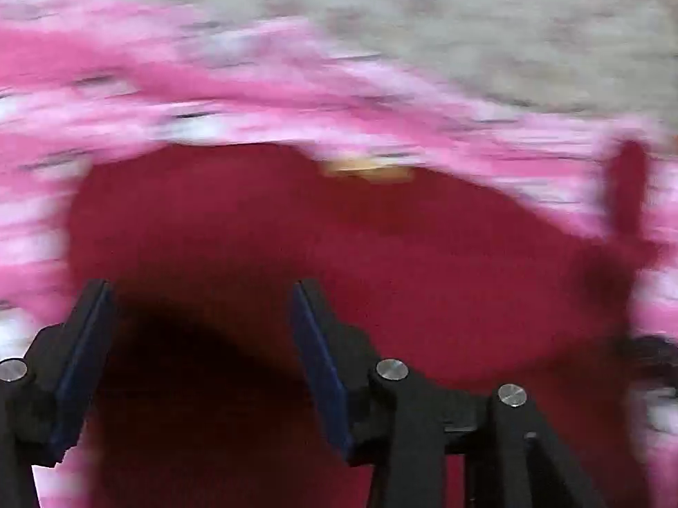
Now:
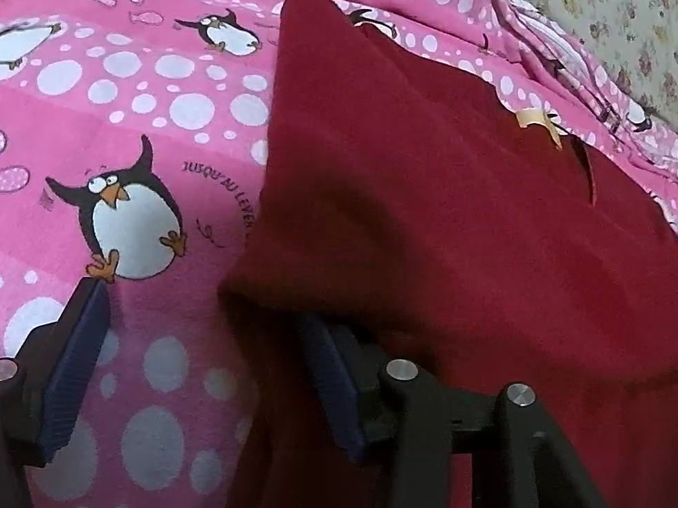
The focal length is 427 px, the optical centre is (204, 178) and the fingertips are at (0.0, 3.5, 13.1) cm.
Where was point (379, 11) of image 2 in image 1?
[203, 103]
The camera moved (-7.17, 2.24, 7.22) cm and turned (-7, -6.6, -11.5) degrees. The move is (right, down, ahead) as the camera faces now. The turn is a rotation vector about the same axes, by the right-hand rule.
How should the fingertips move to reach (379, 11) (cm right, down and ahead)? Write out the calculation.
Same point in image 1: (203, 103)
Lens distortion: too large to triangulate
Depth: about 29.2 cm
Right of the camera: about 13.5 cm
Down from the camera: about -13.0 cm
Offset = (right, down, depth) - fingertips = (13.5, -13.0, 29.2) - (0.0, 3.5, 13.1) = (13.5, -16.5, 16.1) cm
Between the fingers? no
